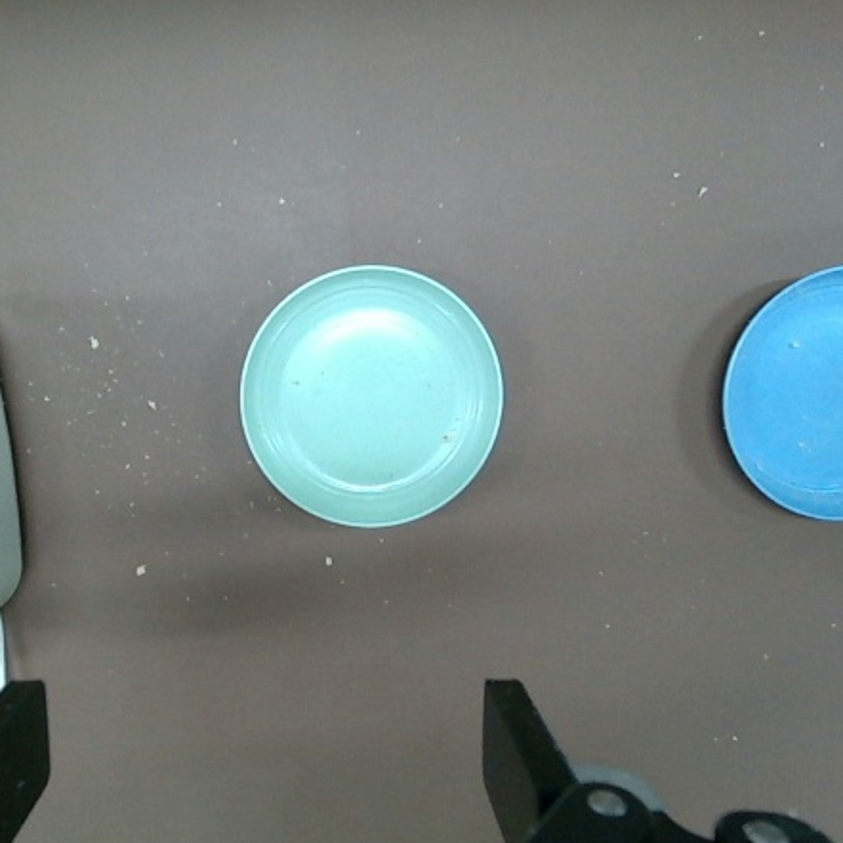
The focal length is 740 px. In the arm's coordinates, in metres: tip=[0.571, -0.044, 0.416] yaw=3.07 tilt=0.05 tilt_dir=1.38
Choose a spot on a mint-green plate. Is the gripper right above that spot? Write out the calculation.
Mint-green plate: at (372, 395)
Going straight down, the gripper lands at: (305, 421)
Error right in the image ≈ 0.053 m
Error up in the image ≈ 0.019 m
Image right, in the arm's axes = (cos(yaw), sin(yaw)) = (cos(3.07), sin(3.07)) = (-0.997, 0.072)
Image up, in the arm's axes = (-sin(yaw), cos(yaw)) = (-0.072, -0.997)
Move = error right * image right + error up * image up = 0.053 * (-0.997, 0.072) + 0.019 * (-0.072, -0.997) = (-0.054, -0.015) m
Target = tip + move = (0.571, -0.044) + (-0.054, -0.015) = (0.517, -0.059) m
Length of the move = sqrt((-0.054)^2 + (-0.015)^2) = 0.056 m
Lined up (within 0.02 m)? 0.056 >= 0.02, so no
